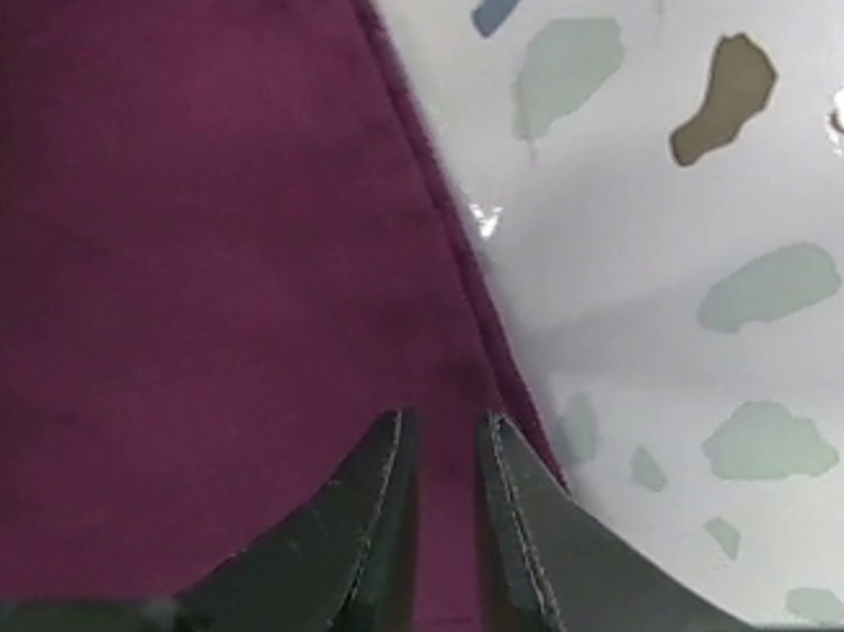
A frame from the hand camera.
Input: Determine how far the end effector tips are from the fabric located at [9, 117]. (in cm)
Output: approx. 8.3 cm
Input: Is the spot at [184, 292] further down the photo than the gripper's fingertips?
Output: no
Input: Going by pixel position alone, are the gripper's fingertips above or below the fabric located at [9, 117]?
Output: below
